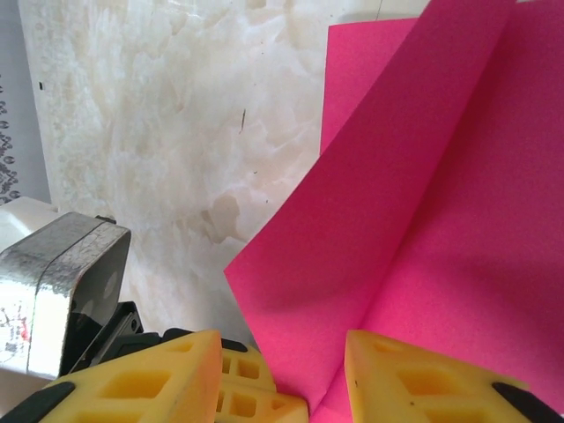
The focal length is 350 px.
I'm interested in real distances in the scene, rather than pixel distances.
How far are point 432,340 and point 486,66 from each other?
0.269 feet

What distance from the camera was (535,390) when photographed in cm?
9.2

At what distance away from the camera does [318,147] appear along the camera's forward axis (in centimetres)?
13.8

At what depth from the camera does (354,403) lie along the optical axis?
0.083 metres

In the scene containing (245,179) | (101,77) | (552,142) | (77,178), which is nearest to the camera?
(552,142)

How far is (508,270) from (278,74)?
0.368 feet

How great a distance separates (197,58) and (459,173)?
15.4 cm

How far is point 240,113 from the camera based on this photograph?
0.170m

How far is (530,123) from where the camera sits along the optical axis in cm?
8.4

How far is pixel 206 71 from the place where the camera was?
0.609 feet

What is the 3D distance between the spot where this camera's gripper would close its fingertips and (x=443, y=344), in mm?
53

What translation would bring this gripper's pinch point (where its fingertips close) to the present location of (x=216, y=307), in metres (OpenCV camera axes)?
(-0.041, 0.022, 0.119)

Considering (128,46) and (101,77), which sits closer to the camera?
(128,46)

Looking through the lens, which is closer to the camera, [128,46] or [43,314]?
[43,314]

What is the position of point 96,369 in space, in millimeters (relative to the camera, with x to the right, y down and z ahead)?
(-37, 31, 68)

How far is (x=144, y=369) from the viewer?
0.228ft

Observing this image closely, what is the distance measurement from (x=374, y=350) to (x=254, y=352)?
0.105 meters

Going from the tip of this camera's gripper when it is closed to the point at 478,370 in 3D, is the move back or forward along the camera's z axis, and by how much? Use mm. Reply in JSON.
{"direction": "back", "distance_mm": 26}

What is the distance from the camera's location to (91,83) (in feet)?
1.073

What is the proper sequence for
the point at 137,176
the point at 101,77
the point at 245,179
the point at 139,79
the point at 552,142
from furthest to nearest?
the point at 101,77
the point at 137,176
the point at 139,79
the point at 245,179
the point at 552,142

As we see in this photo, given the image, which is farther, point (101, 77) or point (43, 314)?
point (101, 77)

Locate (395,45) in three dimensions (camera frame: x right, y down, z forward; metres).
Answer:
(0.035, -0.053, 0.106)

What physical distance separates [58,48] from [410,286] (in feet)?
1.527

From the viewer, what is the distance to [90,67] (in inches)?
12.73

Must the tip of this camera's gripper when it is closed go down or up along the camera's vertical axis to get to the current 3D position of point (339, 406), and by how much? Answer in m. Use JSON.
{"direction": "down", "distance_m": 0.045}

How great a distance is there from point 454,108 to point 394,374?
0.214 ft

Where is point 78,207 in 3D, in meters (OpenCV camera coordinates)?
(-0.252, -0.010, 0.426)
